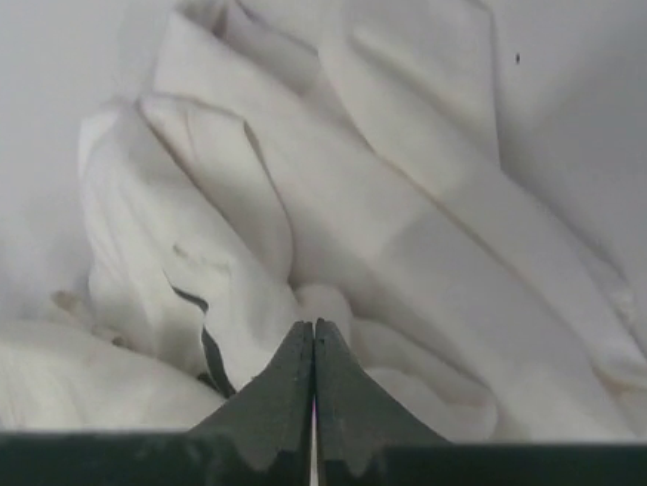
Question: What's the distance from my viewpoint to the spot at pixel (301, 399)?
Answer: approx. 93 mm

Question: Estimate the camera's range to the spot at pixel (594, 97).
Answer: approx. 173 mm

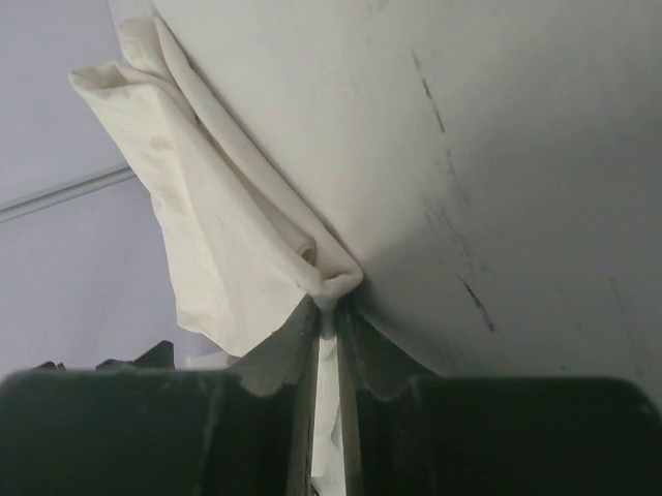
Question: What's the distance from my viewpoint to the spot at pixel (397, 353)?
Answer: approx. 89 mm

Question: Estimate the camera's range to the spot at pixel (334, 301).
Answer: approx. 128 mm

